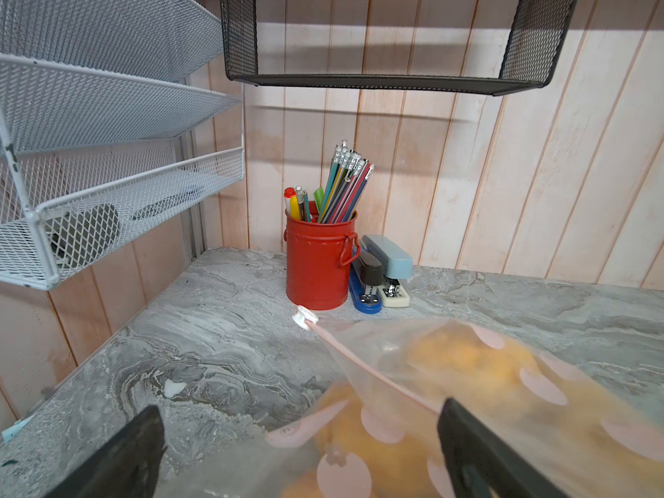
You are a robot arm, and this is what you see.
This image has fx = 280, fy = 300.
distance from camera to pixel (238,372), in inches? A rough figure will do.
About 11 inches
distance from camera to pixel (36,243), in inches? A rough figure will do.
About 5 inches
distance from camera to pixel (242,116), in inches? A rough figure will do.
About 17 inches
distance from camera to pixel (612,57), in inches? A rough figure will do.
About 16 inches
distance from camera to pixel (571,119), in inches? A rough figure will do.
About 17 inches
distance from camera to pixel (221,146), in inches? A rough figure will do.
About 18 inches
